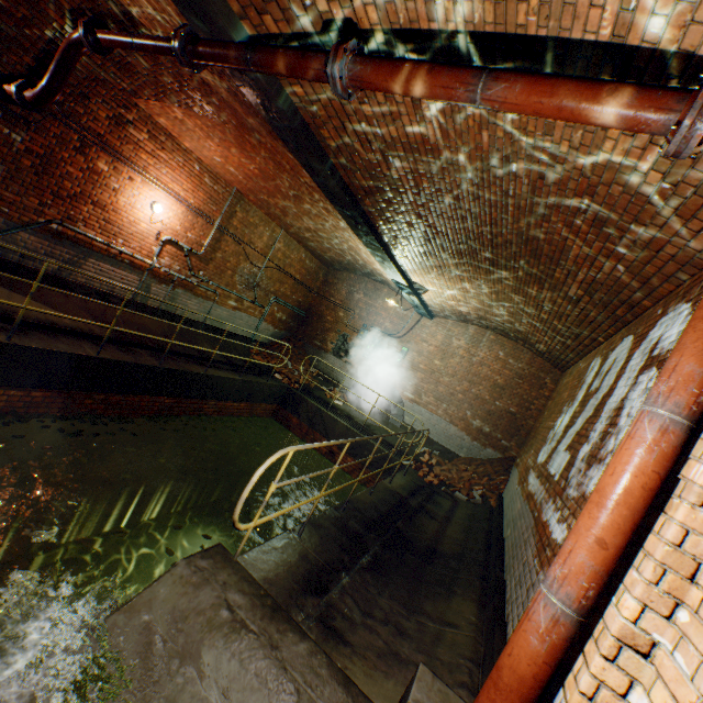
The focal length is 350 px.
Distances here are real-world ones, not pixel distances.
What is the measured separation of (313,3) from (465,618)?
5.74m

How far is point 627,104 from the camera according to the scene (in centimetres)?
190

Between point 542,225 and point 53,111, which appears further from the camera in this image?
point 53,111

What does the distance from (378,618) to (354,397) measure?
964cm

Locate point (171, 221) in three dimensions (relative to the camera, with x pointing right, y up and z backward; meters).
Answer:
(-4.33, 3.14, -8.48)

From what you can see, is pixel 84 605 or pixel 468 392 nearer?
pixel 84 605

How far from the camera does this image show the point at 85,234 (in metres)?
7.09

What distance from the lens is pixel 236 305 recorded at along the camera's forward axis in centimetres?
1138

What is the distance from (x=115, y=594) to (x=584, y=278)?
10.8 m

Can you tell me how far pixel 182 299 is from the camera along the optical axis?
9.67 meters

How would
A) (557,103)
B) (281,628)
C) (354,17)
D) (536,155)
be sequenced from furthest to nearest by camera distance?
(536,155), (354,17), (281,628), (557,103)

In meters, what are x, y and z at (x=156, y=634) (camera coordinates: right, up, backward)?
(-1.25, -1.82, -2.26)

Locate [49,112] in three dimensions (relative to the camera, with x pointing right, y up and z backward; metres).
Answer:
(-4.91, 3.89, -5.73)

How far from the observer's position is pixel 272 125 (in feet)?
14.8

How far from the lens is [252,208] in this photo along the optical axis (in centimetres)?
1017

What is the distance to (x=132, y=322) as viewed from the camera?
8.26 m

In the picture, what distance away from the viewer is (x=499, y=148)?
3574 mm

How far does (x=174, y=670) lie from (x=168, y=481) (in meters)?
8.05

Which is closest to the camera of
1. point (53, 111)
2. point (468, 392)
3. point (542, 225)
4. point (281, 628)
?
point (281, 628)

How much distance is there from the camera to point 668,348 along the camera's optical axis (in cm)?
301

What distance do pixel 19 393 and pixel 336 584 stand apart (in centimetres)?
566

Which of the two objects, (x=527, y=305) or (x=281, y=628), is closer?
(x=281, y=628)

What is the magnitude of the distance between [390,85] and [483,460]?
1049 centimetres
